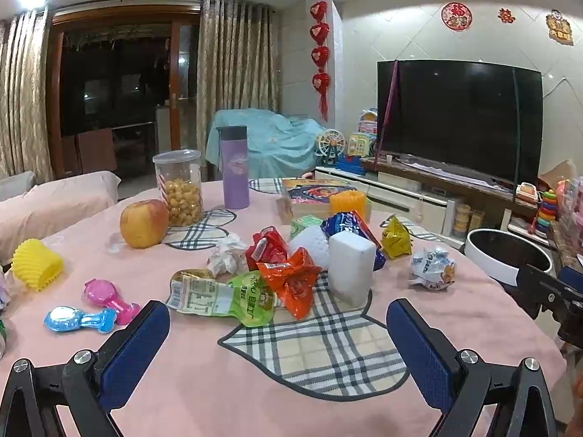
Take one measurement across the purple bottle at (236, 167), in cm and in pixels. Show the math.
Physical size ~ 6.4 cm
Edge pixels: (220, 169), (248, 167)
Size in the image = sqrt((248 - 220)**2 + (169 - 167)**2) = 28 px
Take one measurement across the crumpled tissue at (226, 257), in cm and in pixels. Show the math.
Physical size ~ 4.3 cm
Edge pixels: (224, 238), (229, 273)
Size in the image = sqrt((229 - 224)**2 + (273 - 238)**2) = 35 px
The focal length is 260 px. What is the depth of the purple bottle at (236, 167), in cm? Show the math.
Distance from the camera = focal length * physical size / size in the image = 260 * 6.4 / 28 = 59.4 cm
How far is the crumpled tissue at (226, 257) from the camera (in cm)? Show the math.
Distance from the camera = focal length * physical size / size in the image = 260 * 4.3 / 35 = 31.9 cm
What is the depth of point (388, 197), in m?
1.598
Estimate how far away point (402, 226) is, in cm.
39.5
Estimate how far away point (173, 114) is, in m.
2.407
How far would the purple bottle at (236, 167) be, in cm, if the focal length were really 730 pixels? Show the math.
Distance from the camera = focal length * physical size / size in the image = 730 * 6.4 / 28 = 166.9 cm
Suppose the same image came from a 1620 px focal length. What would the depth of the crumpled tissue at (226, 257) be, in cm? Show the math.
Distance from the camera = focal length * physical size / size in the image = 1620 * 4.3 / 35 = 199.0 cm
